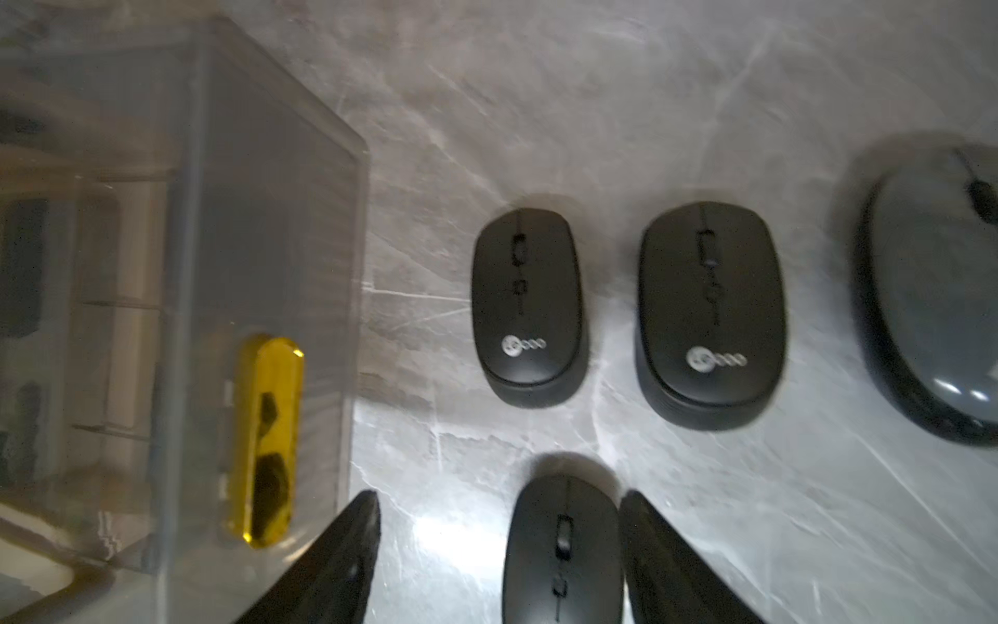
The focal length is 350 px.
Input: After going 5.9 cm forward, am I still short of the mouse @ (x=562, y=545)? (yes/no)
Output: No
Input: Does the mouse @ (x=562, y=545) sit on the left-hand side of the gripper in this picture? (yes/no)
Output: No
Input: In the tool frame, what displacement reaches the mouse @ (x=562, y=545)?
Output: 3.1 cm to the right, 8.3 cm down and 4.2 cm forward
